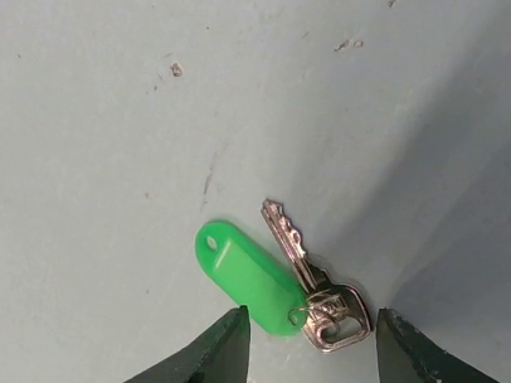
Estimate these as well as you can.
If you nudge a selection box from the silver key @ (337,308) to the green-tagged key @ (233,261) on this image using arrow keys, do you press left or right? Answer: left
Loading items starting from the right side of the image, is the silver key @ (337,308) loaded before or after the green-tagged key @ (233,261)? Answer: before
